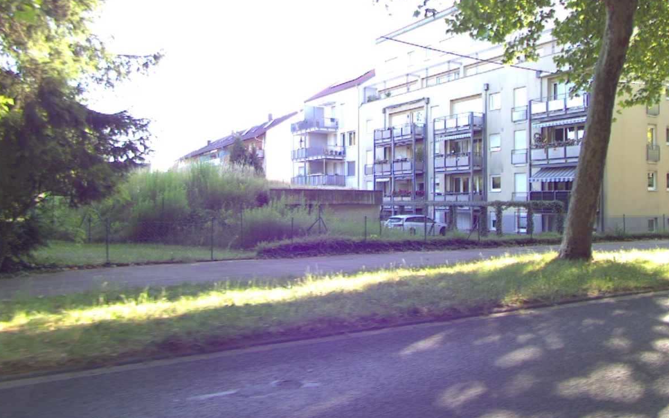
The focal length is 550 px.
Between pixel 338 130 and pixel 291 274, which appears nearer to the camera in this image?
pixel 291 274

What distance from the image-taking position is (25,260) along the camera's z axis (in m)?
12.0

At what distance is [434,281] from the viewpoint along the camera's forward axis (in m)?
8.87

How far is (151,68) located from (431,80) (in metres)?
32.1

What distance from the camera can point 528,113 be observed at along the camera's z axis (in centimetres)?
3481

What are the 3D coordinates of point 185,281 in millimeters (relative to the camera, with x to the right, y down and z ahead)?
(-2598, 1197, 9525)

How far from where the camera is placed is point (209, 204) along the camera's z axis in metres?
20.3

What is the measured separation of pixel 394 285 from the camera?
8606 millimetres

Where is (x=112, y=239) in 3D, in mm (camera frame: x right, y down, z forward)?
(-7536, 985, 18389)

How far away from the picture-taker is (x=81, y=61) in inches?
463

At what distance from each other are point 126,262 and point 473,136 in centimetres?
3596

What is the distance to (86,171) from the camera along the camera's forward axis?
41.7ft

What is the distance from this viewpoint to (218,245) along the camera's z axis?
17784 mm

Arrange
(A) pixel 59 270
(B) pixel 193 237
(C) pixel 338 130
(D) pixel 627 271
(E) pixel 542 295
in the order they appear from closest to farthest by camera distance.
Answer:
(E) pixel 542 295, (D) pixel 627 271, (A) pixel 59 270, (B) pixel 193 237, (C) pixel 338 130

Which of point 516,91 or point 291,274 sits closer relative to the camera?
point 291,274

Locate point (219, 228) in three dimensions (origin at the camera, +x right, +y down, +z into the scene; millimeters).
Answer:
(-3996, 624, 18940)

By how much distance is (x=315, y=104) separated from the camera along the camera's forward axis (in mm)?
58253

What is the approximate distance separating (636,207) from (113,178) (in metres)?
31.7

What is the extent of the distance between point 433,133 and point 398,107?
5.41 m

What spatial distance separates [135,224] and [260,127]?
53.3 metres

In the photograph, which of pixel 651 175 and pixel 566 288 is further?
pixel 651 175

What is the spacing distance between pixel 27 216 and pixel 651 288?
12.6m

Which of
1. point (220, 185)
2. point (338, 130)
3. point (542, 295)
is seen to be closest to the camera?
point (542, 295)
